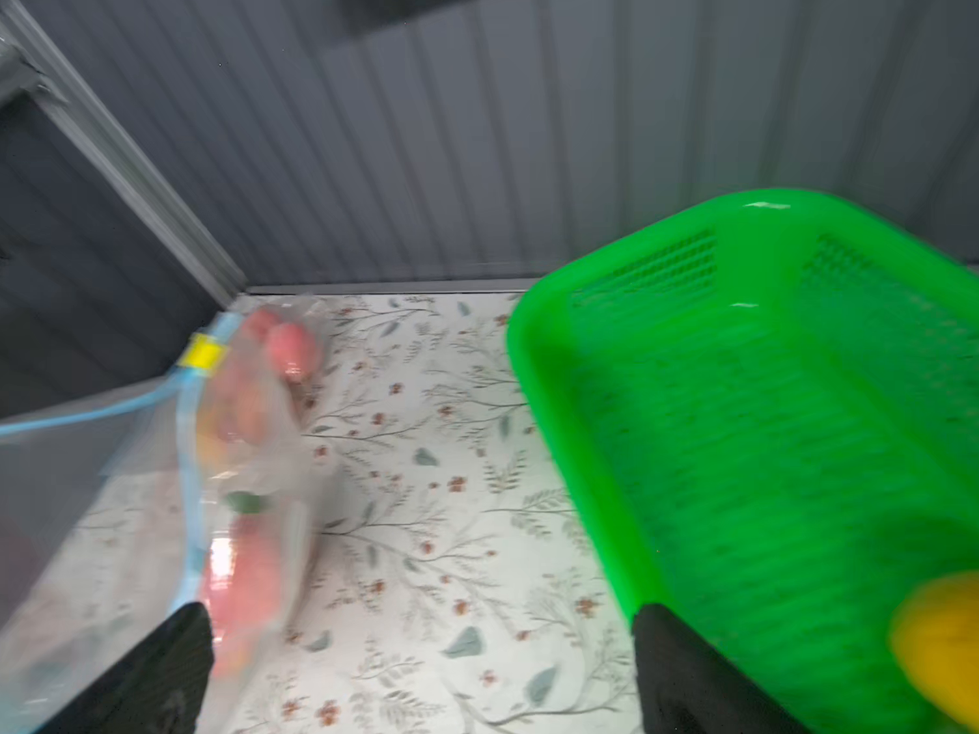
forward distance from fingertips along the gripper's axis to the green perforated basket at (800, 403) ... 0.240 metres
the green perforated basket offset left or right of the gripper ... 0.292 metres to the right
